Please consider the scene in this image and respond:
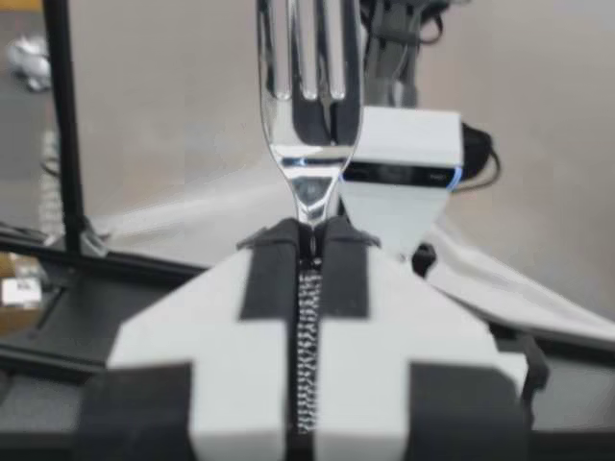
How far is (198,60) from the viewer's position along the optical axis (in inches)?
25.73

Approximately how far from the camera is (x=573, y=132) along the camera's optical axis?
0.721 meters

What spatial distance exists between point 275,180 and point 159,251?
17.0cm

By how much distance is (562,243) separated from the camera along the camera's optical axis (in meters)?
0.806

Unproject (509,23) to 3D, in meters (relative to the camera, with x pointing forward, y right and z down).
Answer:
(0.656, 0.220, -0.232)

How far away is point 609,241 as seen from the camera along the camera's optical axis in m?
0.784

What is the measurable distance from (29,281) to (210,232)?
22.5 centimetres

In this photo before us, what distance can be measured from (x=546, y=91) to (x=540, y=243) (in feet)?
0.703

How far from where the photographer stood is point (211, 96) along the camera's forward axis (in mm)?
686

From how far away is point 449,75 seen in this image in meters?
0.696

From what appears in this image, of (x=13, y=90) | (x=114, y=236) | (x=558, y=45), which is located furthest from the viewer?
(x=13, y=90)

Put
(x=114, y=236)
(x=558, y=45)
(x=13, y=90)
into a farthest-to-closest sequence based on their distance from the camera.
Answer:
1. (x=13, y=90)
2. (x=114, y=236)
3. (x=558, y=45)

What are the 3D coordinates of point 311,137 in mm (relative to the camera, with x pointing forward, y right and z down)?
(128, 1, -21)

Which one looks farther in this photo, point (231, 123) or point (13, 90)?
point (13, 90)

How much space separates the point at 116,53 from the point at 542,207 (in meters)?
0.545

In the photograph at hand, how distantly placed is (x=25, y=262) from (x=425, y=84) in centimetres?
52.0

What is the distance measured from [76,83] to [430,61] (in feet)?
1.258

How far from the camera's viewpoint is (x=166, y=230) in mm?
790

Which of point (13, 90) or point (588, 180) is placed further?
point (13, 90)

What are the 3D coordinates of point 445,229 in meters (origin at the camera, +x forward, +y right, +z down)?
(0.848, 0.195, -0.014)

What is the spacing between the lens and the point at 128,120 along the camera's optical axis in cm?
68.2

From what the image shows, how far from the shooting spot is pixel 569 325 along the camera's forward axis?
78.2 centimetres

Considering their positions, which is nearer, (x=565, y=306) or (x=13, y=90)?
(x=565, y=306)
